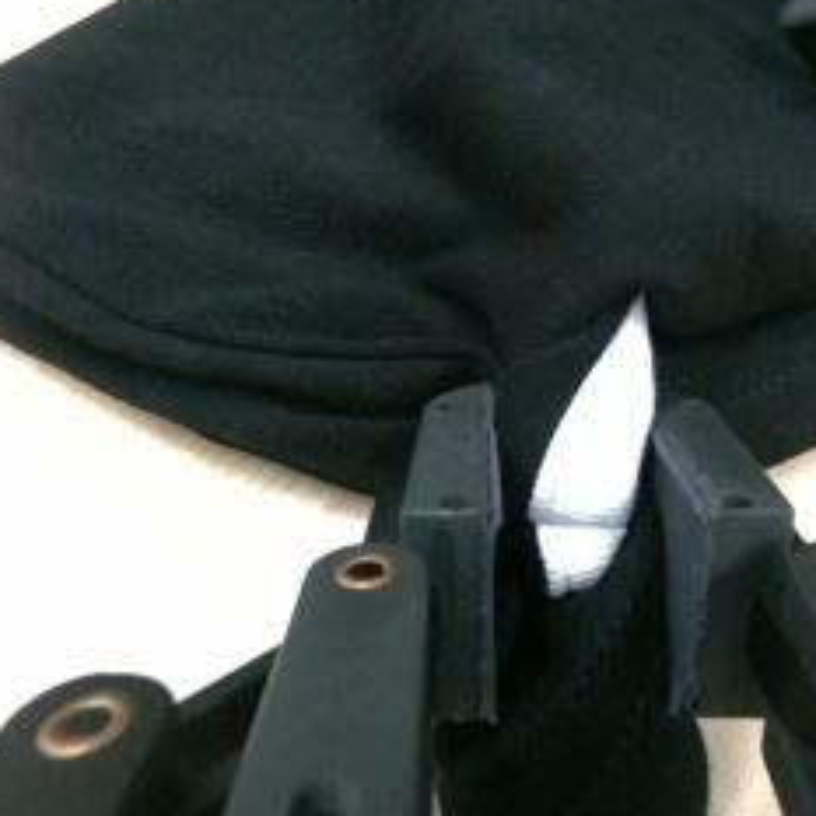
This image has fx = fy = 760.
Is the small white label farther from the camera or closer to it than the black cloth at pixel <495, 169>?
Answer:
closer
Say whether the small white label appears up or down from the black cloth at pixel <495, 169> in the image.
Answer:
down
